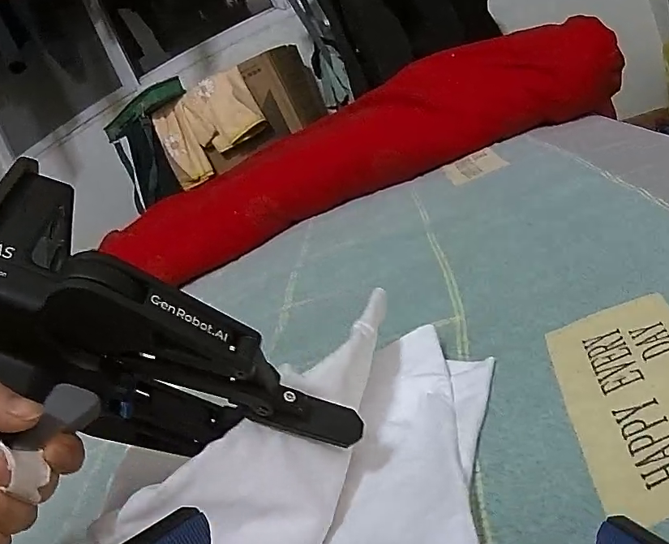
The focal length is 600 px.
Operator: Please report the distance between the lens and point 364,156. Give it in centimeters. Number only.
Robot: 87.3
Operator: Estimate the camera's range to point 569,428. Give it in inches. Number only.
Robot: 10.2
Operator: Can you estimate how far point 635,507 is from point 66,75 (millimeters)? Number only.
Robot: 2823
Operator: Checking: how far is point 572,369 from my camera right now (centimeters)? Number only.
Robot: 30.0
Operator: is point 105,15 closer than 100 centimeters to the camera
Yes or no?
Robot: no
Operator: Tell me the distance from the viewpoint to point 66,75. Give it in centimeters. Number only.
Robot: 247.0
